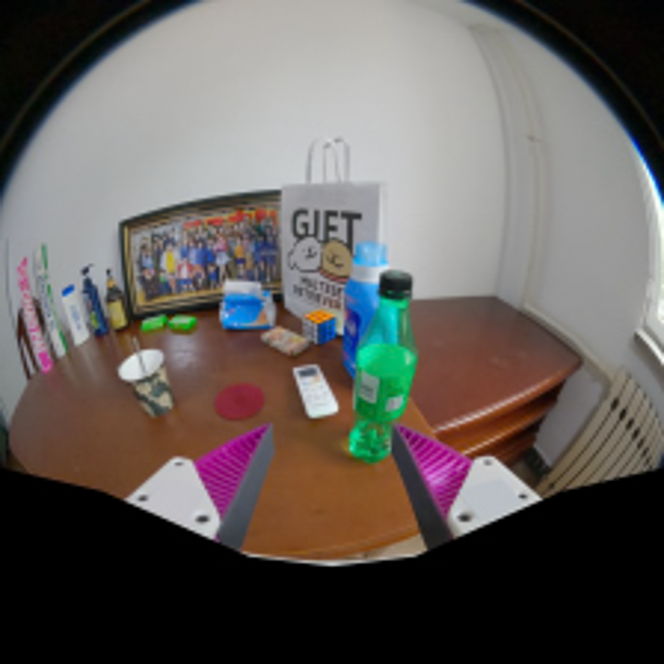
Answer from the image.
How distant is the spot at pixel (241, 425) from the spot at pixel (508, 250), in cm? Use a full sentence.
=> In the real scene, the spot at pixel (508, 250) and the spot at pixel (241, 425) are separated by 130.4 centimetres, point to point.
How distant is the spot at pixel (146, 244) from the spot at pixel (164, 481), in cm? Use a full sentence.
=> In the real scene, the spot at pixel (164, 481) and the spot at pixel (146, 244) are separated by 86.4 centimetres, point to point.
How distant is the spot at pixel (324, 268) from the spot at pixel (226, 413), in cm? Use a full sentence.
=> In the real scene, the spot at pixel (226, 413) and the spot at pixel (324, 268) are separated by 37.8 centimetres, point to point.
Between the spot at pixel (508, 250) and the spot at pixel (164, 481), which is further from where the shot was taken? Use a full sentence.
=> For the spot at pixel (164, 481) versus the spot at pixel (508, 250), the deeper object is the spot at pixel (508, 250).
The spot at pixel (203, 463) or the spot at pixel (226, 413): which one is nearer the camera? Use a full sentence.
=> Of the two, the spot at pixel (203, 463) and the spot at pixel (226, 413), the one nearest the camera is the spot at pixel (203, 463).
